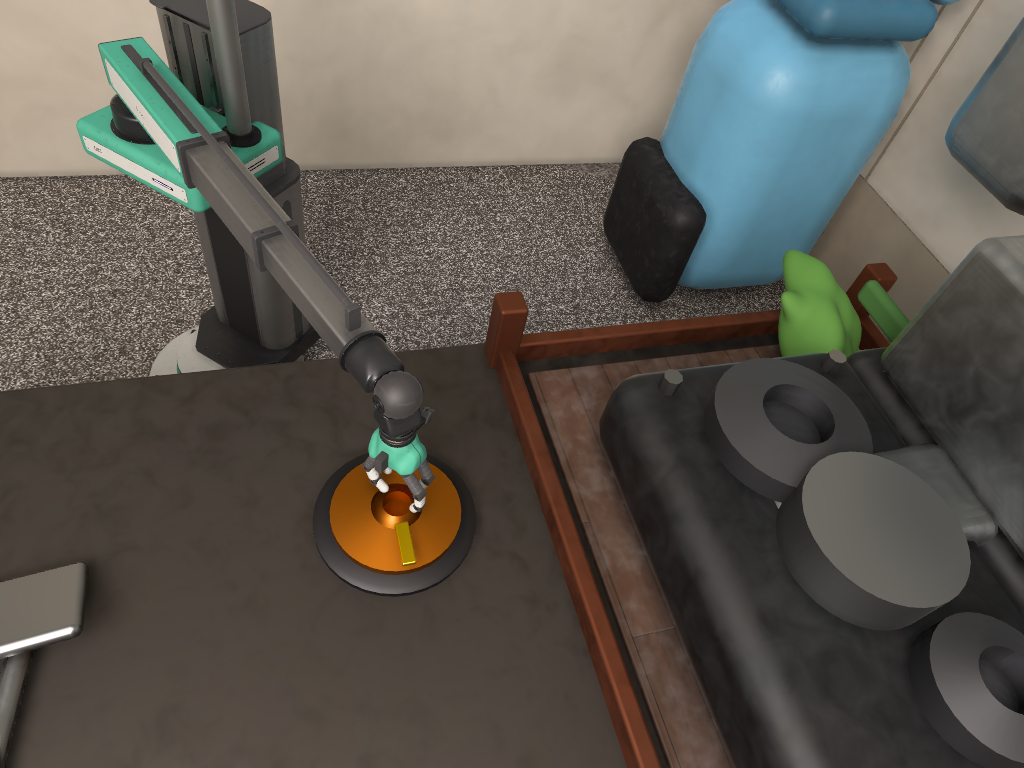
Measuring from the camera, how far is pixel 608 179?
11.272 feet

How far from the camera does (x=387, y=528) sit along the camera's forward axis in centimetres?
120.9

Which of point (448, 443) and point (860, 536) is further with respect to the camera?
point (448, 443)

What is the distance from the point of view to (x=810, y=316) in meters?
1.592

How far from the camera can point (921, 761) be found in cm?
94.5

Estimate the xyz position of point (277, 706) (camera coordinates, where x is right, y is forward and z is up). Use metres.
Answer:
(-0.351, 1.056, -0.482)

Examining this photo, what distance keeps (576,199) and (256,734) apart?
273.0 centimetres

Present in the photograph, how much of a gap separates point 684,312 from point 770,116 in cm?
87.4

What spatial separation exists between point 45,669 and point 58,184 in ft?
7.902

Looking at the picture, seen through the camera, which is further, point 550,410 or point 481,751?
point 550,410

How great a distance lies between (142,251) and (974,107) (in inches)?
107.71

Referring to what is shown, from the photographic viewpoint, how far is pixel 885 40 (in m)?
2.193

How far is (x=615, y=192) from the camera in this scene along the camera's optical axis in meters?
2.923

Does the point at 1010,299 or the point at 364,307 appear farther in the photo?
the point at 364,307

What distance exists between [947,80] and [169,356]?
9.018 feet

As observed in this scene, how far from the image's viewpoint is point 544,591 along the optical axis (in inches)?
48.69

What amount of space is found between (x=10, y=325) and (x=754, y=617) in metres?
2.466

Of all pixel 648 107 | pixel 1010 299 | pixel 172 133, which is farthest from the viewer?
pixel 648 107

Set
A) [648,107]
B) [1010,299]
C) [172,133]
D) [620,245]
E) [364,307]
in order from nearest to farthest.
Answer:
[1010,299], [172,133], [364,307], [620,245], [648,107]

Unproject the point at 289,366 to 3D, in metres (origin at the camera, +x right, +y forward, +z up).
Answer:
(-0.458, 1.452, 0.036)

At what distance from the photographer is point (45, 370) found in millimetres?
2257

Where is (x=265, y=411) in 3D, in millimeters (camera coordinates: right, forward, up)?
(-480, 1375, -54)

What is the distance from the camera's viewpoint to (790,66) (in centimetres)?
218.5
